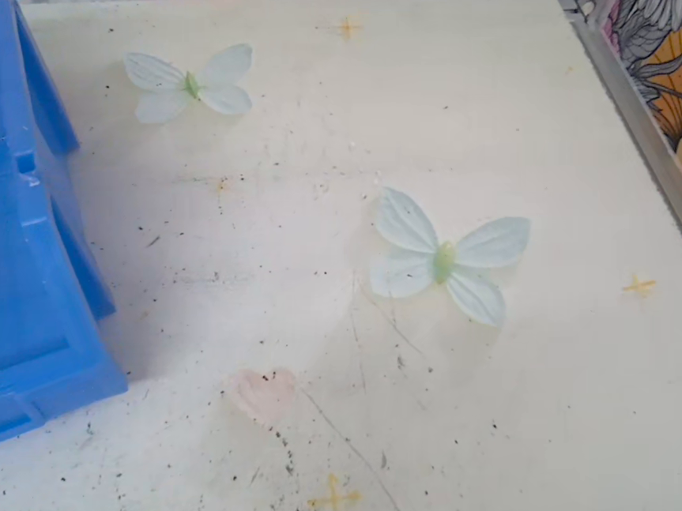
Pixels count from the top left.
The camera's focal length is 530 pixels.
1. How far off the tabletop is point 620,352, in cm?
It's 0.0 cm up.
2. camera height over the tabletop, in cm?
The camera is at 28.2 cm.
